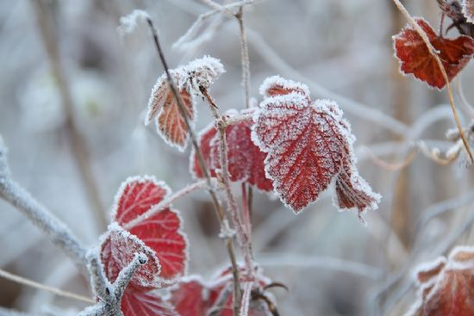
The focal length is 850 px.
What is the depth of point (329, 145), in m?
0.328
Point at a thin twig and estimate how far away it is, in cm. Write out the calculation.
Pixel: (244, 58)
Endpoints: (240, 7), (247, 108)
Apparent size = sqrt((247 - 240)^2 + (108 - 7)^2) = 101 px
True size ≈ 4.3 cm
Depth = focal length * true size / apparent size = 850 * 4.3 / 101 = 36.2 cm
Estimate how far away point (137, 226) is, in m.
0.364
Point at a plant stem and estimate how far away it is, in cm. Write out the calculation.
Pixel: (167, 202)
Endpoints: (124, 227), (206, 180)
Apparent size = sqrt((206 - 124)^2 + (227 - 180)^2) = 95 px
True size ≈ 3.9 cm
Depth = focal length * true size / apparent size = 850 * 3.9 / 95 = 34.9 cm
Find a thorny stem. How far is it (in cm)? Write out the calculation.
Pixel: (227, 187)
Endpoints: (204, 89), (251, 276)
Apparent size = sqrt((251 - 204)^2 + (276 - 89)^2) = 193 px
True size ≈ 8.1 cm
Depth = focal length * true size / apparent size = 850 * 8.1 / 193 = 35.7 cm
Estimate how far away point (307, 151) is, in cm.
32.9
